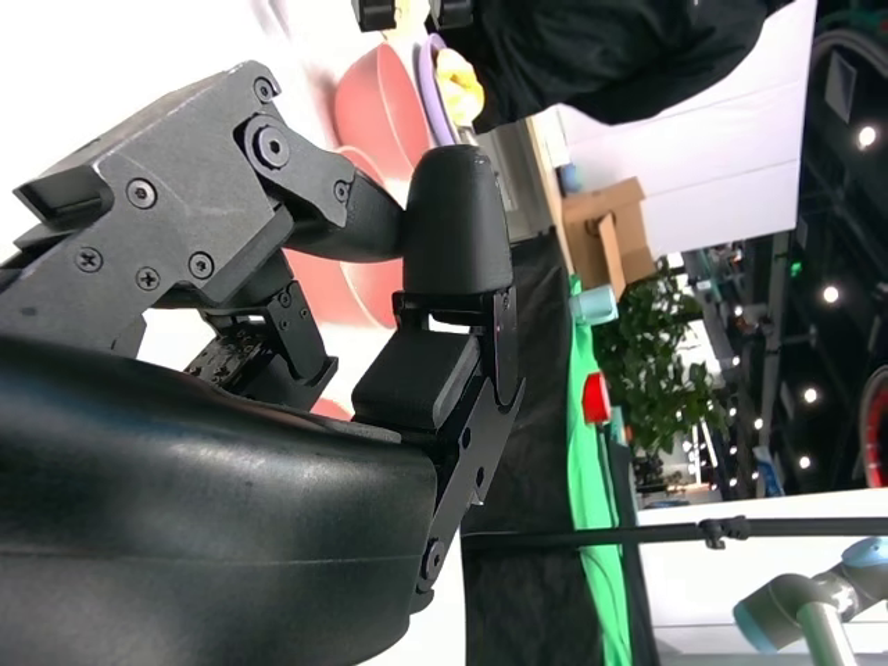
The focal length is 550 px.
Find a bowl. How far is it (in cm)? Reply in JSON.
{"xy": [378, 107], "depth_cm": 40.9}
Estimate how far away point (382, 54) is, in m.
0.444
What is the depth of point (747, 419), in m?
4.735
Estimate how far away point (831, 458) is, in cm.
438.8
